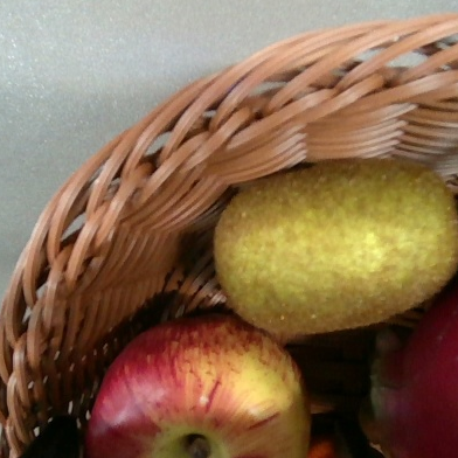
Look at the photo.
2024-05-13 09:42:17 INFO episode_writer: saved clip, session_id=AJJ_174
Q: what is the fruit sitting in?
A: A brown wicker basket
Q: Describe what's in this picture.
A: A woven wicker basket on a pale grey surface holds a fuzzy yellow-brown fruit, a red and yellow apple, and a dark red rounded item partly cut off at the right.
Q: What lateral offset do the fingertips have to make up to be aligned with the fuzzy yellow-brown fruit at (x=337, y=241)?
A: Right by 1.4in.
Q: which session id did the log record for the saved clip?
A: The session id in the log is AJJ_174.
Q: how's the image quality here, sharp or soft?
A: It's a bit soft and grainy, but the main objects are still easy to make out.
